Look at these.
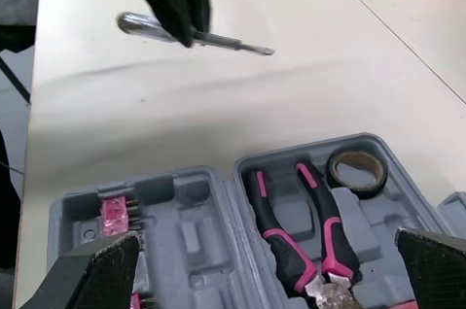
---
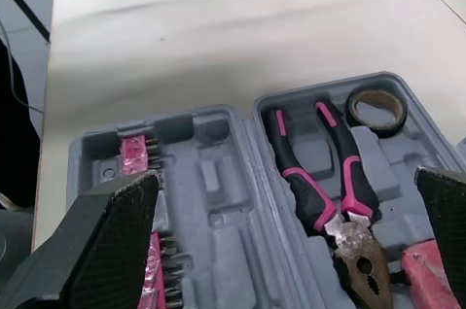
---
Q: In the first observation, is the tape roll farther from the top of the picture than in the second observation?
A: yes
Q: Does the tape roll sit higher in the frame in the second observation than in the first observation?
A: yes
